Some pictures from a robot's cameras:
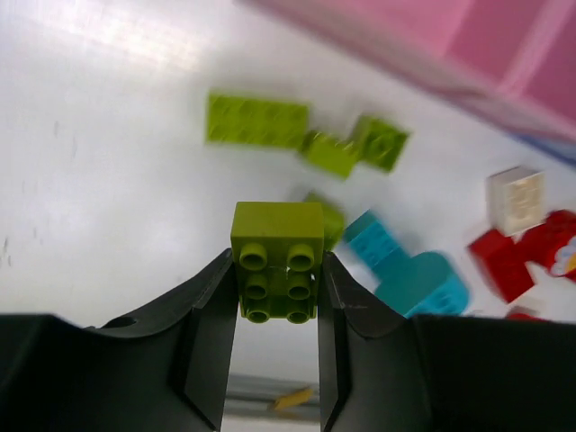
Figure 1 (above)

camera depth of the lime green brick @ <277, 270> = 14 centimetres
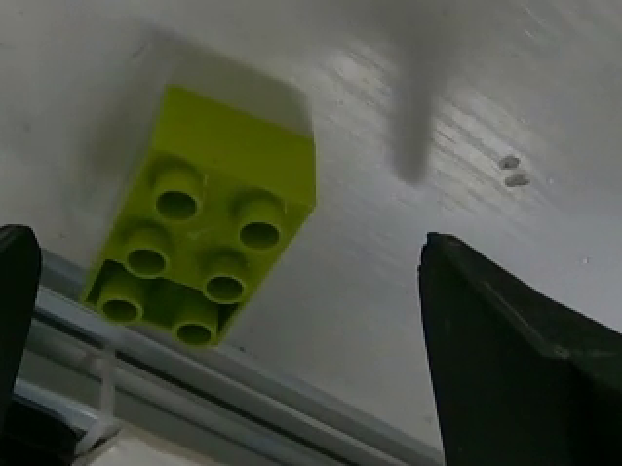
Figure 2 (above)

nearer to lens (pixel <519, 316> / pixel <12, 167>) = Pixel <519, 316>
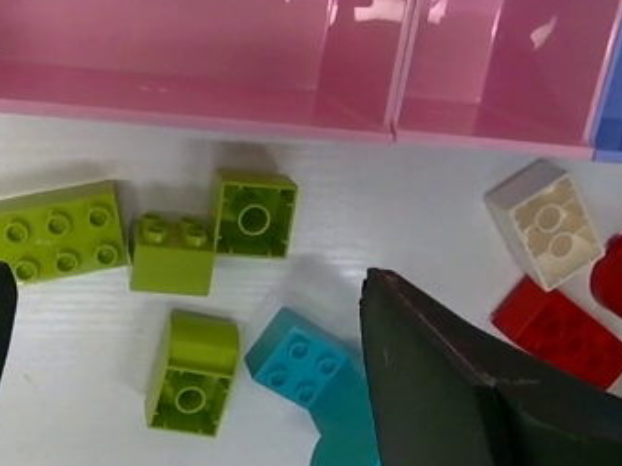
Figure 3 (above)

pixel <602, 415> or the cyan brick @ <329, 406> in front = Pixel <602, 415>
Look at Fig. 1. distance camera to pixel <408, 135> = 24 centimetres
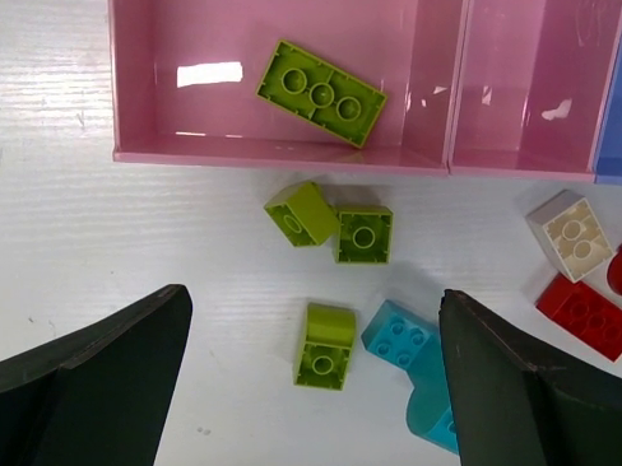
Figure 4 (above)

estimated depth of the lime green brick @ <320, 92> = 27 centimetres
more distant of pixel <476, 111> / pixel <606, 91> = Pixel <476, 111>
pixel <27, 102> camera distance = 27 centimetres
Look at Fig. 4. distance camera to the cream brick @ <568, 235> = 30 centimetres
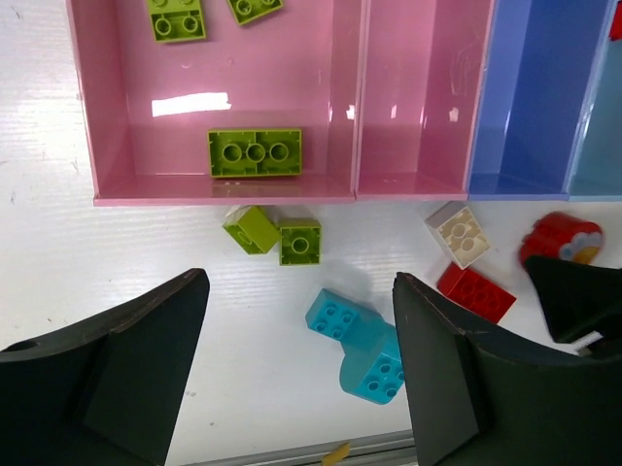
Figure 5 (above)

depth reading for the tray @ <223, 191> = 23 centimetres
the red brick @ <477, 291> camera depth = 33 centimetres
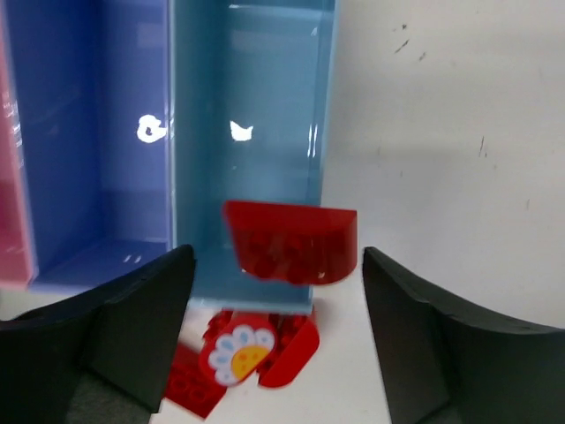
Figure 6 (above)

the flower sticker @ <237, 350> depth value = 24 centimetres
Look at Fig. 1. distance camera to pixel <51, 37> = 20 centimetres
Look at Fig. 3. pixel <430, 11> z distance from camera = 30 centimetres
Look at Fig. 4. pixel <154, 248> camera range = 30 centimetres
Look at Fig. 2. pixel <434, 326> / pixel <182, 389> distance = 10 centimetres
